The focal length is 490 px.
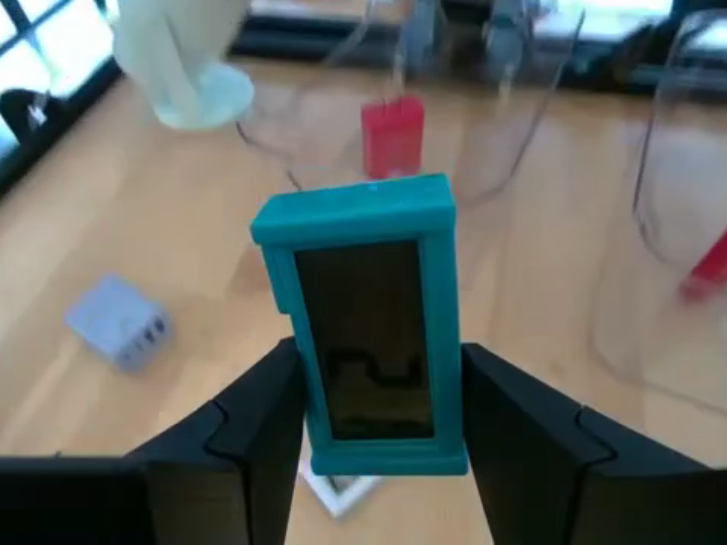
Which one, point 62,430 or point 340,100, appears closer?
point 62,430

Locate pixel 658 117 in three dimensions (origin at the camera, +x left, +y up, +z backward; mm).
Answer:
(-270, 143, -466)

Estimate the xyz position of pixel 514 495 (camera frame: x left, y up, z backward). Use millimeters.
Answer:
(-23, -35, -77)

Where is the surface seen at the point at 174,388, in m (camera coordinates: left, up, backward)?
(0.122, -0.075, -0.308)

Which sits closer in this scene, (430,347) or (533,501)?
(533,501)

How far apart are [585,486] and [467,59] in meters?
0.505

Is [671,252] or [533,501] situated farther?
[671,252]

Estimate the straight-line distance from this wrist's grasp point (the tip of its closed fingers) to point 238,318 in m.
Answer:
0.248

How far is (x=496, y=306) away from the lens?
0.344 m

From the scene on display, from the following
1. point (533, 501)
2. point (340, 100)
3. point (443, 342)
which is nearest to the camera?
point (533, 501)

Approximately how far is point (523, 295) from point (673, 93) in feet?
0.949

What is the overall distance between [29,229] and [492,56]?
454 millimetres

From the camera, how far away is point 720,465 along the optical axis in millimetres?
279

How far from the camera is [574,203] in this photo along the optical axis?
40.2 cm

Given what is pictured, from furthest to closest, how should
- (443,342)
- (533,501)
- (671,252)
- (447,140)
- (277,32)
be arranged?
(277,32) > (447,140) > (671,252) > (443,342) > (533,501)

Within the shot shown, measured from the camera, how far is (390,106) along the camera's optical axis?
0.385 m

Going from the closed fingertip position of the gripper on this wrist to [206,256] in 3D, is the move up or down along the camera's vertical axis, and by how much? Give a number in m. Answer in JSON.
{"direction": "up", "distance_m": 0.033}

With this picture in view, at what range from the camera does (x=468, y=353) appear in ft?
0.326

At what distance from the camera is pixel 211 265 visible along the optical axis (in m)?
0.370

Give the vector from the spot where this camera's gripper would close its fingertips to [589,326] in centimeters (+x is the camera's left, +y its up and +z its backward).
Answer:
(-14.6, -1.6, -22.4)

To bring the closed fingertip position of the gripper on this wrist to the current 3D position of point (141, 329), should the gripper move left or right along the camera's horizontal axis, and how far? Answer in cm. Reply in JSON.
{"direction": "left", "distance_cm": 14.6}

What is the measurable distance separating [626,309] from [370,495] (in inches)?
8.34

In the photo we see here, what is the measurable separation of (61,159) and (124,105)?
0.309 ft

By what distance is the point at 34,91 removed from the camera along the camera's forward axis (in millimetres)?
458

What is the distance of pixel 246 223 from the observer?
396mm

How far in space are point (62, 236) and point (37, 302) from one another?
6.6cm

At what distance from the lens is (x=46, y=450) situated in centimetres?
28.4
